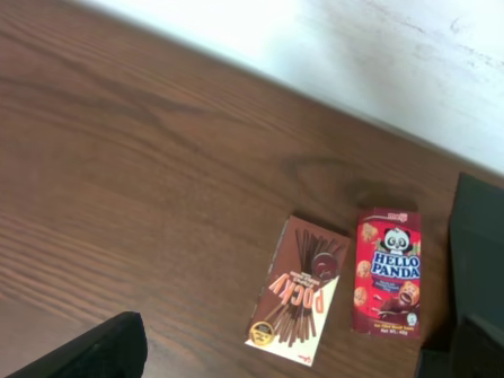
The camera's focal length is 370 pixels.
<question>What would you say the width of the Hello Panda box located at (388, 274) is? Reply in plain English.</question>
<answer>My estimate is 7.3 centimeters.</answer>
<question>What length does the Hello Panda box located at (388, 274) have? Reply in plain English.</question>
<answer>Around 14.0 centimeters long.</answer>
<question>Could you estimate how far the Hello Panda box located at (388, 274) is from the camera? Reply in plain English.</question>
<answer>Maybe 41.2 centimeters.</answer>
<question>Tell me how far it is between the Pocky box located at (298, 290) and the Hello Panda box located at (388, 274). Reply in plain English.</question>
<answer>About 10.3 centimeters apart.</answer>
